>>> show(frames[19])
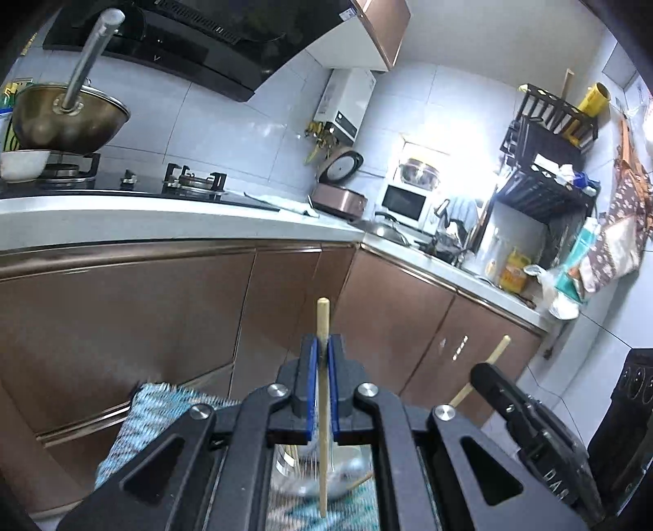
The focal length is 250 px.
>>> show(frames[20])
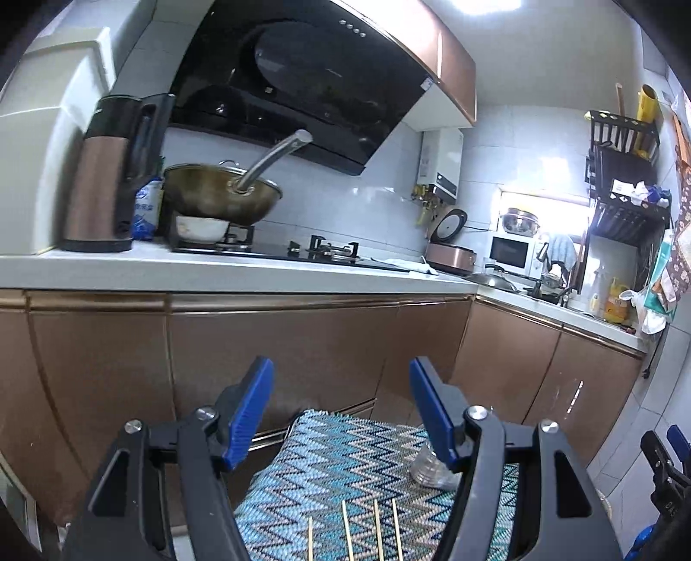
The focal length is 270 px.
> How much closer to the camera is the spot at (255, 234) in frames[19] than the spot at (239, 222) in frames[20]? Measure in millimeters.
130
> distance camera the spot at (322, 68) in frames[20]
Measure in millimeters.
624
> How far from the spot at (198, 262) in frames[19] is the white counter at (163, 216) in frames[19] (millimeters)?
119
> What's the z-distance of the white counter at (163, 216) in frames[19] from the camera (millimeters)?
302
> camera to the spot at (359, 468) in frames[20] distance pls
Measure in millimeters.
432
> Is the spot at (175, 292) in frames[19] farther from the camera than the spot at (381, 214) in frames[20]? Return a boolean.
false
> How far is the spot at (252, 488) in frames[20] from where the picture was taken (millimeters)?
344
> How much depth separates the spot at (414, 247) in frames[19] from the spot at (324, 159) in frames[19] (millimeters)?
398
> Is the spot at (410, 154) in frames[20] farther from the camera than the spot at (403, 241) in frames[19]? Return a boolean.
true
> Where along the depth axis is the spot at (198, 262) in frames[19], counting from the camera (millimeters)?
402
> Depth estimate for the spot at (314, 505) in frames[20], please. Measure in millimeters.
329
